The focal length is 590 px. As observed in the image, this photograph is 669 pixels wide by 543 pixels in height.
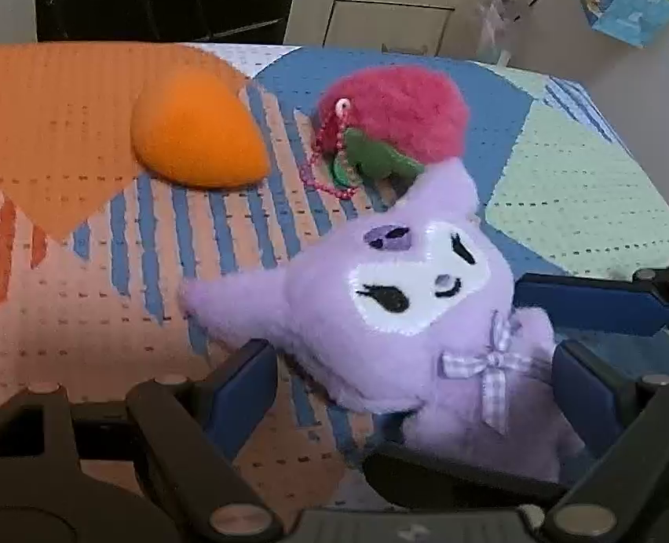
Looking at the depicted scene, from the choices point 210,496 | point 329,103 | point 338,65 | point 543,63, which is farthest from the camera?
point 543,63

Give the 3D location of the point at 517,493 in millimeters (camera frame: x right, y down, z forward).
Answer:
(38, 49, 115)

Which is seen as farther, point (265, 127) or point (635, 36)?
point (635, 36)

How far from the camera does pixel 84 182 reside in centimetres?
20.3

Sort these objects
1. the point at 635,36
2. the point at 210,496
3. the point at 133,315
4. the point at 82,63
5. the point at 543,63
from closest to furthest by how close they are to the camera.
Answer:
the point at 210,496, the point at 133,315, the point at 82,63, the point at 635,36, the point at 543,63

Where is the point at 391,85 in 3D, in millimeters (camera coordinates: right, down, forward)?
(20, -68, 207)

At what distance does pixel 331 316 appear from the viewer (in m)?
0.155

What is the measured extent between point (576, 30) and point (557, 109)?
71.0 cm

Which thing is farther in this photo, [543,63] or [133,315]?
[543,63]

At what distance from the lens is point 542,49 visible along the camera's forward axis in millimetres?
982

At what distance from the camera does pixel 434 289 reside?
0.532ft

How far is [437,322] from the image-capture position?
15.8 cm

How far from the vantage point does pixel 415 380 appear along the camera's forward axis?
0.154 metres

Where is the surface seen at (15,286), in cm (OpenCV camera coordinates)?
(-10.5, 0.7, 17.2)

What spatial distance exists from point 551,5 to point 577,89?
741 millimetres

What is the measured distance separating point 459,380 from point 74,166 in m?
0.158

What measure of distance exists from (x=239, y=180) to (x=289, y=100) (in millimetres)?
67

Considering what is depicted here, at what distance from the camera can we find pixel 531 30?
3.299 feet

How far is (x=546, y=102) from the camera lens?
0.317 metres

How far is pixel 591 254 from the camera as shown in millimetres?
243

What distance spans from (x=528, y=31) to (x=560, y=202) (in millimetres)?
904

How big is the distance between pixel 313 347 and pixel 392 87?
0.340 ft

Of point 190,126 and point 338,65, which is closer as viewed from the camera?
point 190,126
